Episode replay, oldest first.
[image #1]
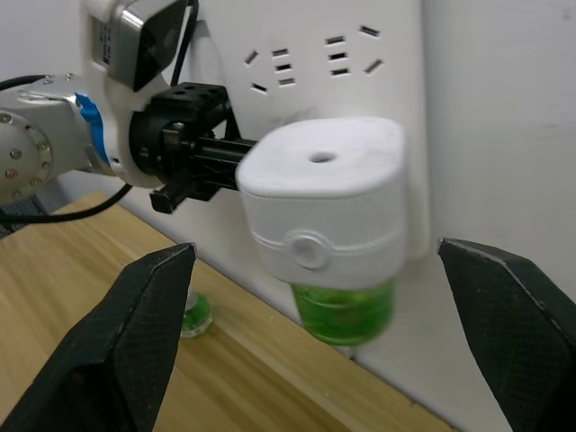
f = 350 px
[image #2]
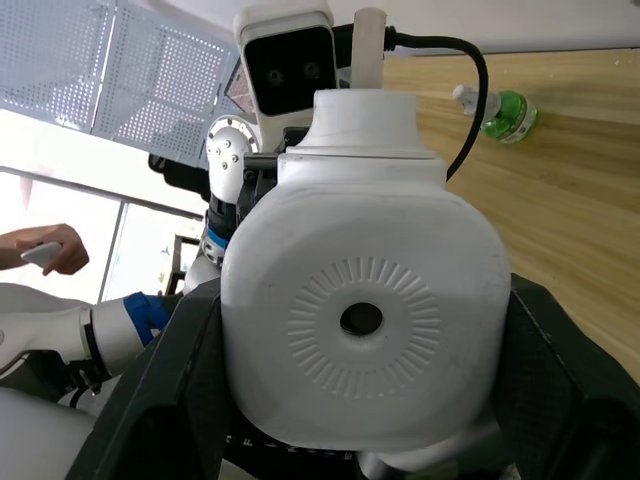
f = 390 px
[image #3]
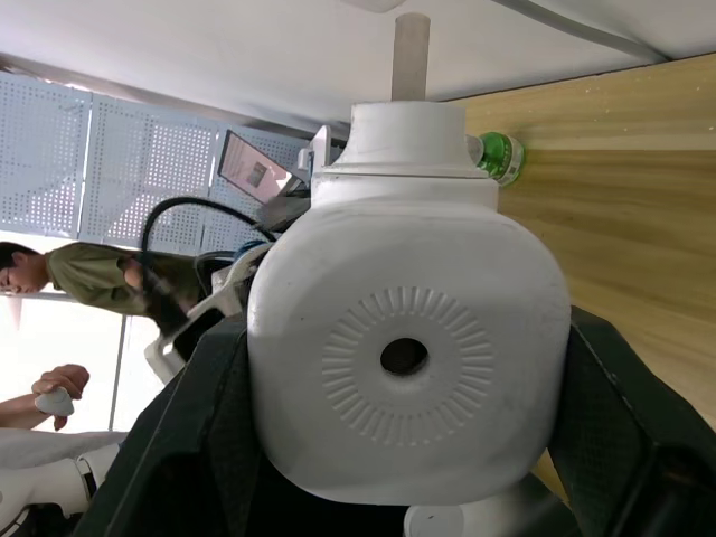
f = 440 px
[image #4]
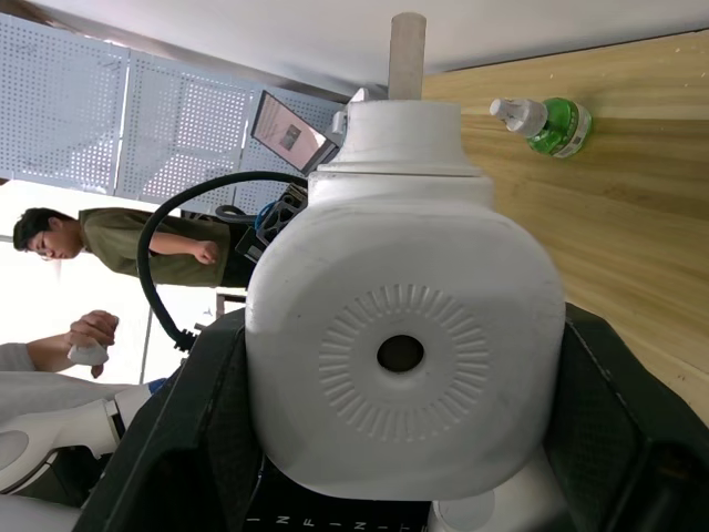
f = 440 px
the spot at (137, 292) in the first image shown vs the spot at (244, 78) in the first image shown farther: the spot at (244, 78) in the first image shown
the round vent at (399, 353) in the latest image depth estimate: 76 mm
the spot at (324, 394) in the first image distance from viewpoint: 334 mm
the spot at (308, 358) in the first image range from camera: 363 mm
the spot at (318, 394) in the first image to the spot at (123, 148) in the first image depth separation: 144 mm
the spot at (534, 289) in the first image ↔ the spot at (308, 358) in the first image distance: 325 mm
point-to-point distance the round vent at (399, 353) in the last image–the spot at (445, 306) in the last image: 13 mm
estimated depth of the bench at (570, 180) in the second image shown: 336 mm
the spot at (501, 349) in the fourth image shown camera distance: 72 mm
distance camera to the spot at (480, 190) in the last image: 76 mm
